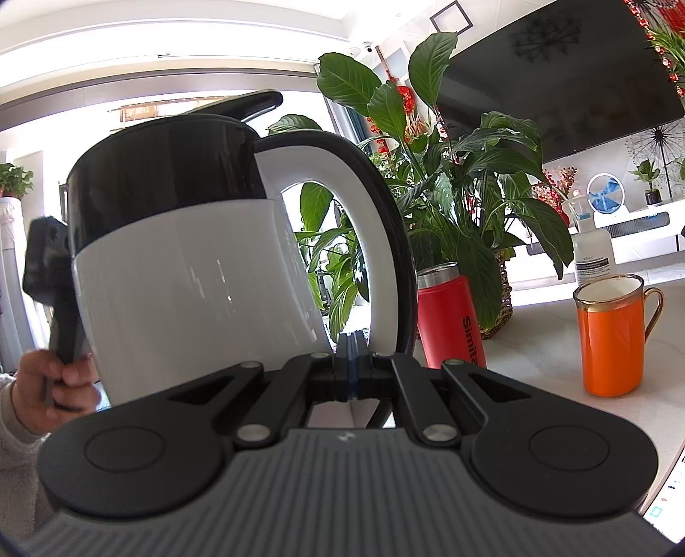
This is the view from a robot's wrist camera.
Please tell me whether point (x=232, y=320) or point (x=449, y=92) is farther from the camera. It's point (x=449, y=92).
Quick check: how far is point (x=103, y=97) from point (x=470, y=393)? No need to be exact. ~269 centimetres
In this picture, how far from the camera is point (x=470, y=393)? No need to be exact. 7 centimetres from the camera.
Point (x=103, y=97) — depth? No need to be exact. The camera is 158 centimetres from point (x=103, y=97).
